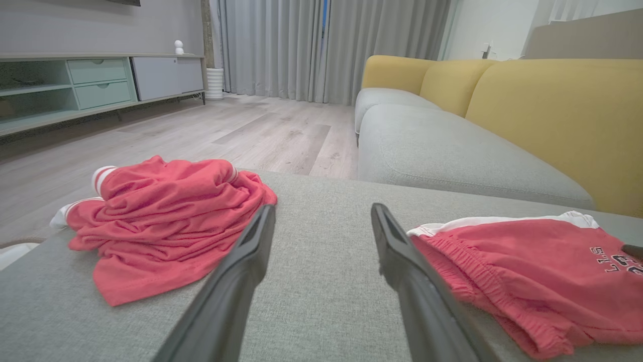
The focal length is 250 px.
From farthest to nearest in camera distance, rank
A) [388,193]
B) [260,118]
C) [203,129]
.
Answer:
1. [260,118]
2. [203,129]
3. [388,193]

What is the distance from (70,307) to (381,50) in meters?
3.746

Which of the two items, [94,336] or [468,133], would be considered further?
[468,133]

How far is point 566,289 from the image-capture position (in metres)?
0.181

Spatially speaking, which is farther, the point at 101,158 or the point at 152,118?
the point at 152,118

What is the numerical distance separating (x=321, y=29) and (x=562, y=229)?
144.71 inches

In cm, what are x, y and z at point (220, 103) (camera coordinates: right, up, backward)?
(-119.1, 103.8, -286.9)

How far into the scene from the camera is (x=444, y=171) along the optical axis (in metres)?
0.612

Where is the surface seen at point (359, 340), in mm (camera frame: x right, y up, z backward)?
(28, -111, -181)

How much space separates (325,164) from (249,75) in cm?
276.3

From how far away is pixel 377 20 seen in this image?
307.2cm

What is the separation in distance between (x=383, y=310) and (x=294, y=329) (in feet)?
0.244

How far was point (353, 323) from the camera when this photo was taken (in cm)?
19.2

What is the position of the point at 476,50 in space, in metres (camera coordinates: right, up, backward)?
(1.351, 1.241, -2.100)

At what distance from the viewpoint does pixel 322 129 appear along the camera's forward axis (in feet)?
7.241

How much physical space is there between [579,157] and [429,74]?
6.329ft

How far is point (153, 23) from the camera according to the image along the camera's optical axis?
7.382ft

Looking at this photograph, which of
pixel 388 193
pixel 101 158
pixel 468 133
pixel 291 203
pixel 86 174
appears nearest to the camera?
pixel 291 203

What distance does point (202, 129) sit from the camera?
1910mm

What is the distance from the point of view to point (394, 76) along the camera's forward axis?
252.0cm

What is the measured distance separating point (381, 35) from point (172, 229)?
3.686 m

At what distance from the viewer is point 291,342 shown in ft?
0.584

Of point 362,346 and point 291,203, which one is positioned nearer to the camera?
point 362,346
